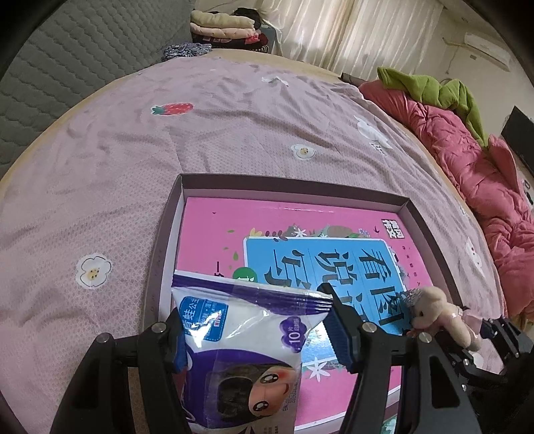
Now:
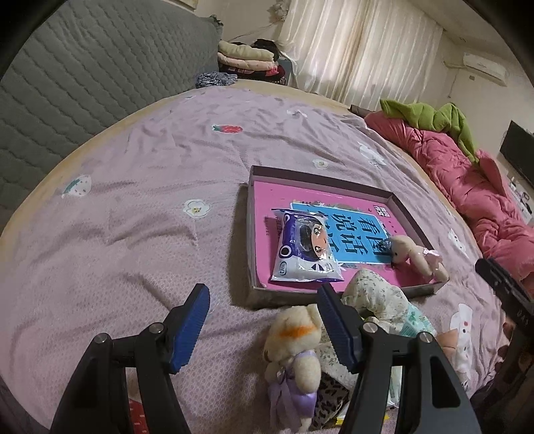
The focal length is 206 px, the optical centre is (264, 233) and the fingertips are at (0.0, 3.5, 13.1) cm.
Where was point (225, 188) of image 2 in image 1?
[140, 220]
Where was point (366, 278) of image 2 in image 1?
out of view
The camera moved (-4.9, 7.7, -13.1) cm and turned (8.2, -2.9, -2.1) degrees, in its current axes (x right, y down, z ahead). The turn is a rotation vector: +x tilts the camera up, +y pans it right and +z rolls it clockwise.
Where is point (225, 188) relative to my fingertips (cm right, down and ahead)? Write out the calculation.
In image 1: (140, 220)
Lens distortion: too large to triangulate
Depth: about 30.2 cm
Right of the camera: about -6.0 cm
Down from the camera: about -6.9 cm
From the fingertips = (right, down, depth) - fingertips = (-6.0, -6.9, 30.2) - (0.0, 3.5, 13.1) = (-6.0, -10.4, 17.1) cm
Would closing now pinch that exact spot? no
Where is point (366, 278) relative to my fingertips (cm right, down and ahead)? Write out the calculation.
In image 1: out of view, so can't triangulate
Depth: about 15.2 cm
Right of the camera: about 8.4 cm
Down from the camera: about 3.7 cm
From the fingertips = (right, down, depth) - fingertips = (8.4, 3.7, 15.2) - (0.0, 3.5, 13.1) = (8.4, 0.2, 2.1) cm
Would closing now pinch that exact spot? no
